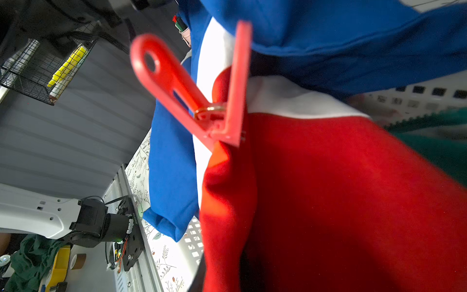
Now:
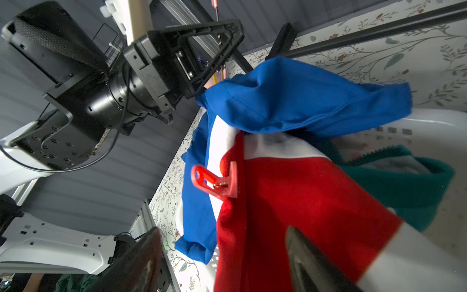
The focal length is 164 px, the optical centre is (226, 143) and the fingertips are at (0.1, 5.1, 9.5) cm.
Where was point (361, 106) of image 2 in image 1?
[437, 29]
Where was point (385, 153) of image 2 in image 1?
[430, 121]
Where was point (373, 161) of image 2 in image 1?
[412, 131]
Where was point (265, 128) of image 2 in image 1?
[278, 47]
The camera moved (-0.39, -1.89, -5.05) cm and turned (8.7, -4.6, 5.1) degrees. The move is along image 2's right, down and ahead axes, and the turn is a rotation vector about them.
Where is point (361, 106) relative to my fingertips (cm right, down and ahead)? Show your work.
In image 1: (437, 29)
Lens distortion: small
With the camera's turn undone = (437, 29) rotated by (-8.7, 4.6, -5.1) degrees = (441, 35)
Parallax in x = 441 - 361 = 80 px
Pixels from centre = 441 - 226 = 215 px
Depth = (focal length × move right - pixels from centre × move ahead) / parallax = (164 × (-0.39) - 215 × (-5.05)) / 80 = (-63.96 - (-1085.75)) / 80 = 1021.79 / 80 = 12.8 cm
Right of the camera ≈ 10.6 cm
Down from the camera ≈ -2.7 cm
From the fingertips = (right, down, depth) - fingertips = (10.6, -2.7, 12.8) - (0.1, 5.1, 9.5) = (10.5, -7.8, 3.3) cm
If I closed now, would that point be between the fingertips? no
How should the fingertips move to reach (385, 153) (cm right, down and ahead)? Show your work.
In image 1: (430, 121)
Lens distortion: small
With the camera's turn undone = (430, 121) rotated by (-8.7, 4.6, -5.1) degrees = (461, 125)
Parallax in x = 461 - 385 = 76 px
Pixels from centre = 461 - 226 = 235 px
Depth = (focal length × move right - pixels from centre × move ahead) / parallax = (164 × (-0.39) - 235 × (-5.05)) / 76 = (-63.96 - (-1186.75)) / 76 = 1122.79 / 76 = 14.8 cm
Right of the camera ≈ 14.5 cm
Down from the camera ≈ 0.9 cm
From the fingertips = (right, down, depth) - fingertips = (14.5, 0.9, 14.8) - (0.1, 5.1, 9.5) = (14.4, -4.2, 5.3) cm
If I closed now, would that point be between the fingertips? no
